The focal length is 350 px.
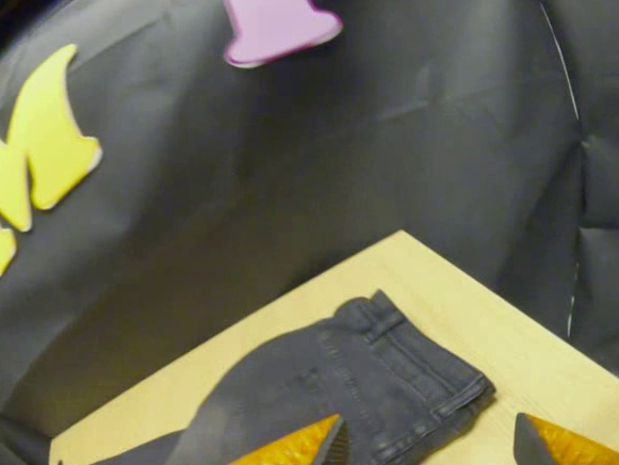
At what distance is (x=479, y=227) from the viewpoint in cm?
55.0

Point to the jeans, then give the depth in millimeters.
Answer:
(343,394), 257 millimeters

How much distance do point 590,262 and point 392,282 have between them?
1.636 ft

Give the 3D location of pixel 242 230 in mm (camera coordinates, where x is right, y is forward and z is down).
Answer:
(-99, 494, -5)

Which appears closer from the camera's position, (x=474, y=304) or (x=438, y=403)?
(x=438, y=403)

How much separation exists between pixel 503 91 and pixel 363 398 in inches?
22.07

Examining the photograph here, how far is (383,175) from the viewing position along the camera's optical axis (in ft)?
1.662

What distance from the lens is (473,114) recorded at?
0.489 meters

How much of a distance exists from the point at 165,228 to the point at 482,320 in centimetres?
42.4

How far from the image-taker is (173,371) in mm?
484

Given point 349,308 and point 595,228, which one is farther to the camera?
point 595,228

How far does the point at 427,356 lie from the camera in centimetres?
24.3

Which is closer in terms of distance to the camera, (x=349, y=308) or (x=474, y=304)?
(x=474, y=304)

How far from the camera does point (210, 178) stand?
457 millimetres

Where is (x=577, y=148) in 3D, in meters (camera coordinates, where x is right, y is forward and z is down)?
(0.487, 0.493, -0.211)

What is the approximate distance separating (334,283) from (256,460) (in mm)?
378

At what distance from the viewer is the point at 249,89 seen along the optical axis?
43.1cm

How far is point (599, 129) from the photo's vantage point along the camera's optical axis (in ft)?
1.448
